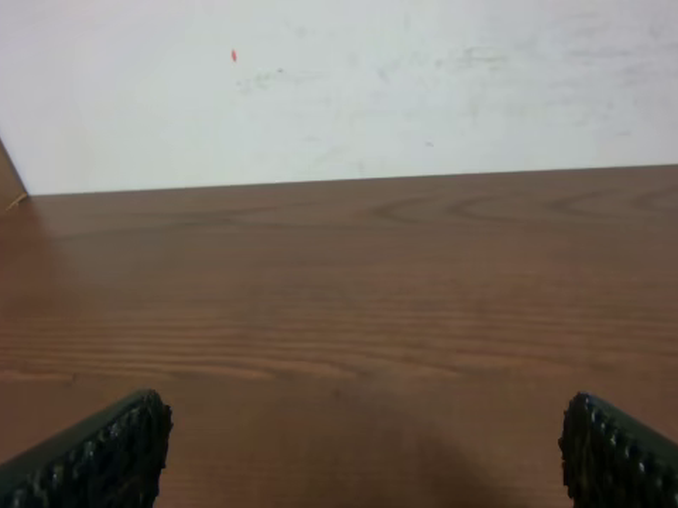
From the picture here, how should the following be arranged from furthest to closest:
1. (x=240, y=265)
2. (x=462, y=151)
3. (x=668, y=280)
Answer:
(x=462, y=151) → (x=240, y=265) → (x=668, y=280)

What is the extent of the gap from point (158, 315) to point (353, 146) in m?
0.317

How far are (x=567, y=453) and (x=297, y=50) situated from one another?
532mm

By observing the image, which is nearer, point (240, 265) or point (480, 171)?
point (240, 265)

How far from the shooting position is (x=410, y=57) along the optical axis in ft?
1.721

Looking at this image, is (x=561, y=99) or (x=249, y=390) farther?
(x=561, y=99)

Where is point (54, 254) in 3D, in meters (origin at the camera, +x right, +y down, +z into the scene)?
(-0.311, 0.001, 0.522)

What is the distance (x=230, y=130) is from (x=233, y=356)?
34.3cm

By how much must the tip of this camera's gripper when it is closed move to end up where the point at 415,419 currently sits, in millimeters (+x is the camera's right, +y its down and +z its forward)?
(43, 70, 189)

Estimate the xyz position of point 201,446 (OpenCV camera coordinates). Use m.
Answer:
(-0.084, 0.119, 0.287)

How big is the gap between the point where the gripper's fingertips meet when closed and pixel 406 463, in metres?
0.189

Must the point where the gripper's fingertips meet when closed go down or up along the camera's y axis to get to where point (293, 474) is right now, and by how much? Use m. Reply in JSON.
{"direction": "down", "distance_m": 0.092}

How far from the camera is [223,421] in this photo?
30.1cm

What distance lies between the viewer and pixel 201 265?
46.8cm

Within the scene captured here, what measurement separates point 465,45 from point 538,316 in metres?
0.329

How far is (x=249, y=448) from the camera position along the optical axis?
0.924 feet

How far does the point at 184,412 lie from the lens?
1.021 feet

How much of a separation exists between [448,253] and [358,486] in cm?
24.7

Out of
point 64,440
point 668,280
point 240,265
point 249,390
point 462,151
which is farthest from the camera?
point 462,151

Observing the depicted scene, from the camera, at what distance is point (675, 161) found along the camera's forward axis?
0.554 meters

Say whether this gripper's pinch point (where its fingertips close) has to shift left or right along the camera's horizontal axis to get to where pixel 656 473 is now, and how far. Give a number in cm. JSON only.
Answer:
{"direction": "right", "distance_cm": 4.0}

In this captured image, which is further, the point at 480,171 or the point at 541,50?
the point at 480,171

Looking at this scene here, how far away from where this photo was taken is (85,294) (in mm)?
446

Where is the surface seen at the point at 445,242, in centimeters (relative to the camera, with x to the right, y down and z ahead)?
(10.8, -1.2, 45.5)

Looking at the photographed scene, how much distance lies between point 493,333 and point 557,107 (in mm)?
341

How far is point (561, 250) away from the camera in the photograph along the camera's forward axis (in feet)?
1.382

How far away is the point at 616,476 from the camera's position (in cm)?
7.2
